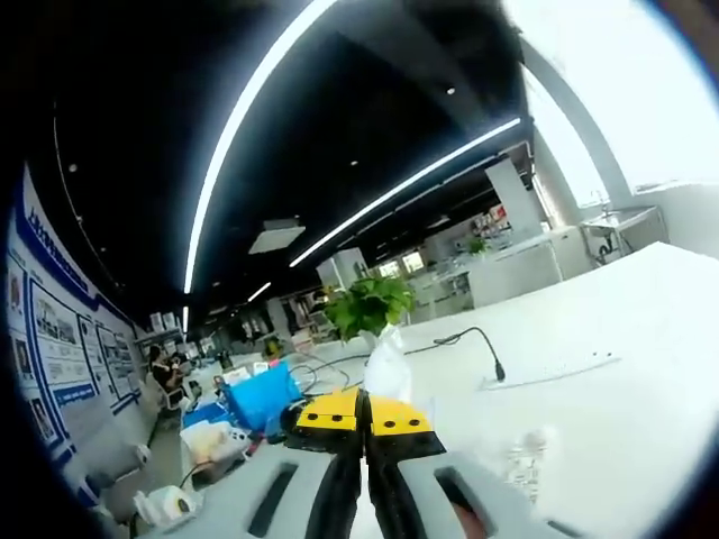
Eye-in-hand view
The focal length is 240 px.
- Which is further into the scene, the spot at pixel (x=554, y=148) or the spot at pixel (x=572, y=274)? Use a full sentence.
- When the spot at pixel (x=554, y=148) and the spot at pixel (x=572, y=274) are compared by camera distance, the farther is the spot at pixel (x=554, y=148).
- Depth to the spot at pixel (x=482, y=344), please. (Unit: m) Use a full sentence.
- Relative to the camera, the spot at pixel (x=482, y=344) sits at a depth of 0.60 meters.
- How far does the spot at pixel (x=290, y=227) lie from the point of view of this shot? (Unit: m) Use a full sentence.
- From the viewpoint of this photo, the spot at pixel (x=290, y=227) is 3.91 meters away.
